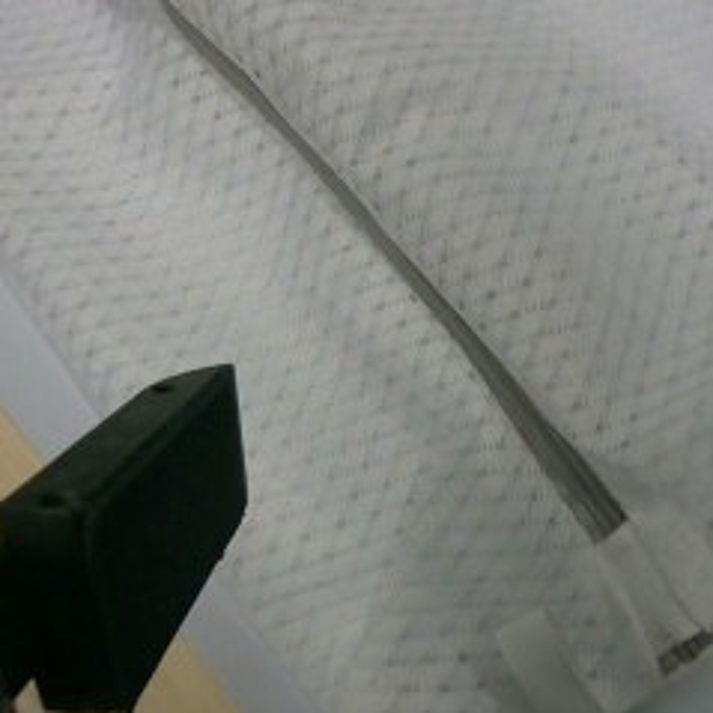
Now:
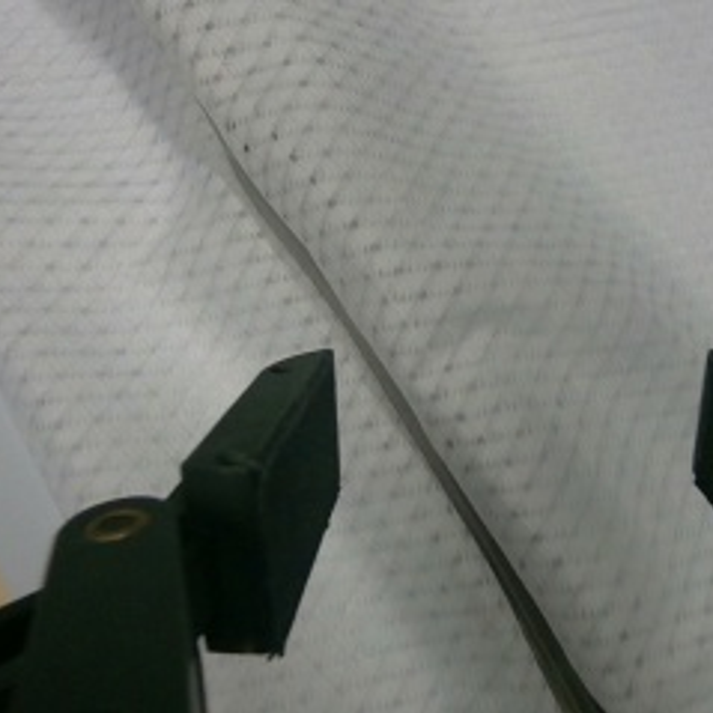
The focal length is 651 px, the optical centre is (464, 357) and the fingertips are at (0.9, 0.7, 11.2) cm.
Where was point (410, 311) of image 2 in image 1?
[340, 97]
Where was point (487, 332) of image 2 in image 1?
[423, 114]
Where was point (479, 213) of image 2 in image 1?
[404, 11]
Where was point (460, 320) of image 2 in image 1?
[394, 102]
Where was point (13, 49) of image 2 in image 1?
out of view
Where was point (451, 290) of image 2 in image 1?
[379, 72]
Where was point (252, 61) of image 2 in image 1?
out of view
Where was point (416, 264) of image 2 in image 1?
[340, 51]
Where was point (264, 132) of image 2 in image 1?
out of view
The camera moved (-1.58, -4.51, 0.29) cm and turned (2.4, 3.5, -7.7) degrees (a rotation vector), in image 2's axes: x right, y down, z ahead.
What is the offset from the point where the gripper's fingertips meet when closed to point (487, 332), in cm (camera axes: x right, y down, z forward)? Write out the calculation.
Same point in image 1: (423, 114)
Lens distortion: small
Corrected for the turn = (423, 114) rotated by (-2.4, -3.5, 7.7) degrees = (415, 138)
Shift in y = 138 - 332 = -194 px
Pixels from centre = 138 - 357 = -219 px
Depth = (focal length * move down - pixels from centre * move ahead) / shift = (651 * (-4.51) - (-219) * 0.29) / (-194) = (-2936.01 - (-63.51)) / (-194) = -2872.5 / (-194) = 14.8 cm
Right of the camera = (x - centre x) * depth / focal length = (487 - 464) * 14.8 / 651 = 0.5 cm
Down from the camera = (y - centre y) * depth / focal length = (332 - 357) * 14.8 / 651 = -0.6 cm
Offset = (right, down, depth) - fingertips = (0.5, -0.6, 14.8) - (0.9, 0.7, 11.2) = (-0.4, -1.3, 3.6) cm
Between the fingers? no
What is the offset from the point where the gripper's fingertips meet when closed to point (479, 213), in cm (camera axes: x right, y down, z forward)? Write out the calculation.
Same point in image 1: (404, 11)
Lens distortion: small
Corrected for the turn = (404, 11) rotated by (-2.4, -3.5, 7.7) degrees = (410, 36)
Shift in y = 36 - 213 = -177 px
Pixels from centre = 36 - 357 = -321 px
Depth = (focal length * move down - pixels from centre * move ahead) / shift = (651 * (-4.51) - (-321) * 0.29) / (-177) = (-2936.01 - (-93.09)) / (-177) = -2842.92 / (-177) = 16.1 cm
Right of the camera = (x - centre x) * depth / focal length = (479 - 464) * 16.1 / 651 = 0.4 cm
Down from the camera = (y - centre y) * depth / focal length = (213 - 357) * 16.1 / 651 = -3.6 cm
Offset = (right, down, depth) - fingertips = (0.4, -3.6, 16.1) - (0.9, 0.7, 11.2) = (-0.5, -4.3, 4.9) cm
Between the fingers? no
